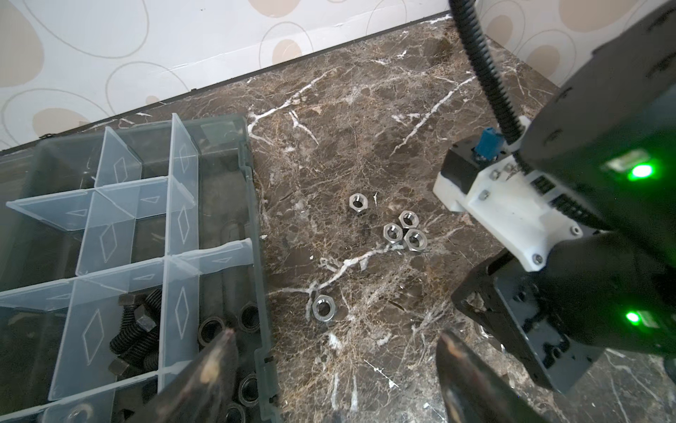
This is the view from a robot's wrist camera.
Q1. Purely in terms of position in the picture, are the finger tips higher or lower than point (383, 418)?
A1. higher

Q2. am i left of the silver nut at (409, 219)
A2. yes

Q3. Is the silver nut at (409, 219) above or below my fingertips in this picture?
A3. above

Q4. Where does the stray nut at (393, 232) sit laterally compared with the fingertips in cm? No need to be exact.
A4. right: 7

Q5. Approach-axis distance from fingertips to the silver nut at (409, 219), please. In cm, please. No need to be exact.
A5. 18

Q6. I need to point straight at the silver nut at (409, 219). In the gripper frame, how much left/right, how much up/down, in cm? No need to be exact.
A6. right: 9; down: 5

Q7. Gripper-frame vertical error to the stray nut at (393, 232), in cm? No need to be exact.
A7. down: 5

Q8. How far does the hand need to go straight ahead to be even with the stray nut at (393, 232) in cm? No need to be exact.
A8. 17

